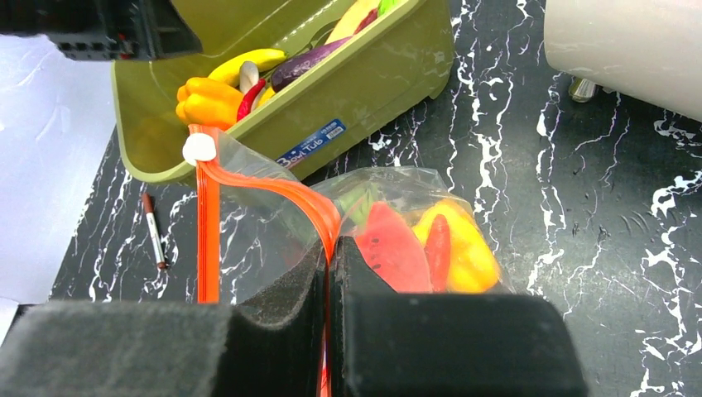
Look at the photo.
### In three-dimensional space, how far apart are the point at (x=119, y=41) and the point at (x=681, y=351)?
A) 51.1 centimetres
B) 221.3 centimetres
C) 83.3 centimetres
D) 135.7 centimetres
A

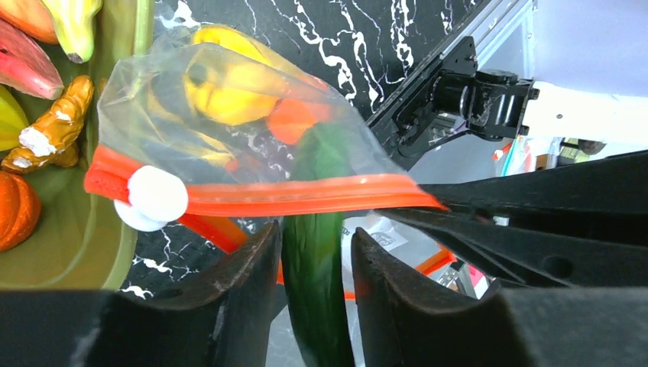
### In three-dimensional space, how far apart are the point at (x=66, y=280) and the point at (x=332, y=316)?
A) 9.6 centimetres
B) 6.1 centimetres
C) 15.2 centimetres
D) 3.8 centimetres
C

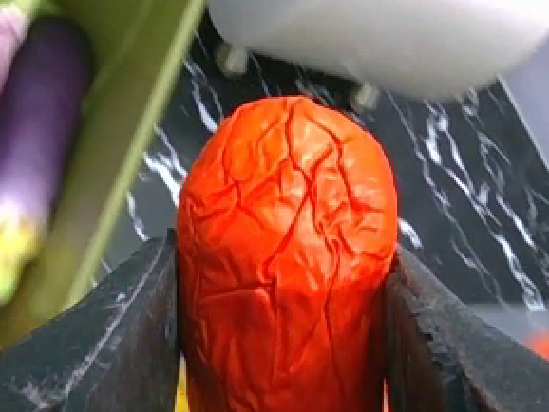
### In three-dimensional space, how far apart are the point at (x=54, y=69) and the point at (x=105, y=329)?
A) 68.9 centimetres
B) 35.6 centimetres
B

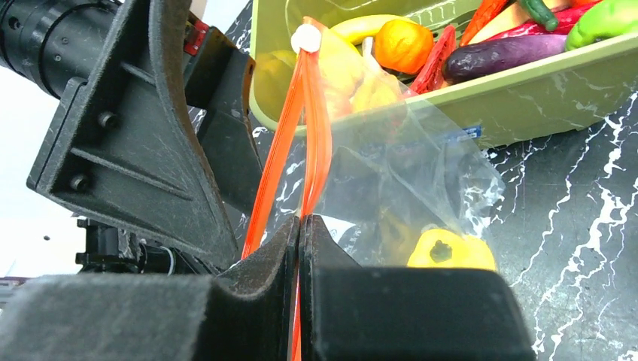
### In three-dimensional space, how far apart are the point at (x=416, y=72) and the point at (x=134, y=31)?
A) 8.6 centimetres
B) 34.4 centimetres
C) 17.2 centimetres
B

